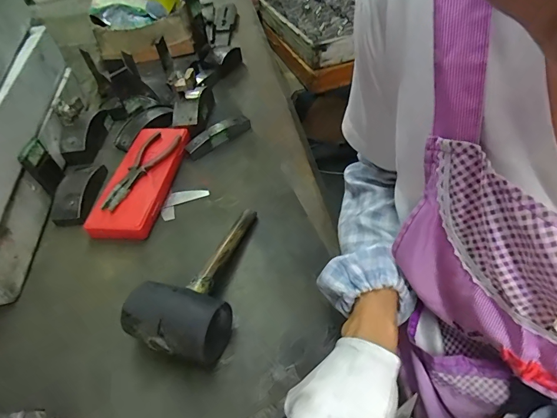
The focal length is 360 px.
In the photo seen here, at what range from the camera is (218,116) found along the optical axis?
31.42 inches

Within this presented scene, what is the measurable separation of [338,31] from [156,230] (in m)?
1.056

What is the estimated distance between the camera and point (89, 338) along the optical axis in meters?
0.460

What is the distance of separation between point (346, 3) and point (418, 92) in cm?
148.4

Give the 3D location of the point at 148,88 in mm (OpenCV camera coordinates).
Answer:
(-287, -266, 797)

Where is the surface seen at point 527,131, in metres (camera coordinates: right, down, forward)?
(0.138, -0.043, 0.201)

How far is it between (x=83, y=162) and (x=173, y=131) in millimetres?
186

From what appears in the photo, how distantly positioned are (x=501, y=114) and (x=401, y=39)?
7.8cm

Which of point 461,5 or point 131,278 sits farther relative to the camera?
point 131,278

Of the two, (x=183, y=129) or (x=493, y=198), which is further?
(x=183, y=129)

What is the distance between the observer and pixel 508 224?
205 mm

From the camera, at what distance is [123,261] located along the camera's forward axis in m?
0.554

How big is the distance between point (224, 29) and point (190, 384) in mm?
1046

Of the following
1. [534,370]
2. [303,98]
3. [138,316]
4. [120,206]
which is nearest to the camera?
[534,370]

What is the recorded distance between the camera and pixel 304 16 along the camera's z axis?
1.466 metres

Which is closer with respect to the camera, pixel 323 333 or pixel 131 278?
pixel 323 333

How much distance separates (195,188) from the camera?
2.077 feet

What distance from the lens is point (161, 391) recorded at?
1.327 ft

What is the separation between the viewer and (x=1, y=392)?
1.385 feet

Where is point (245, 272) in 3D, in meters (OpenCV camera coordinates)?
(-0.046, 0.088, 0.501)

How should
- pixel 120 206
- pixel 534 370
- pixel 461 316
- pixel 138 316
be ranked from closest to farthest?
1. pixel 534 370
2. pixel 461 316
3. pixel 138 316
4. pixel 120 206

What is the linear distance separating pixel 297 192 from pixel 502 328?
401mm

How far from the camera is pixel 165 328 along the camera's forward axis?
391mm
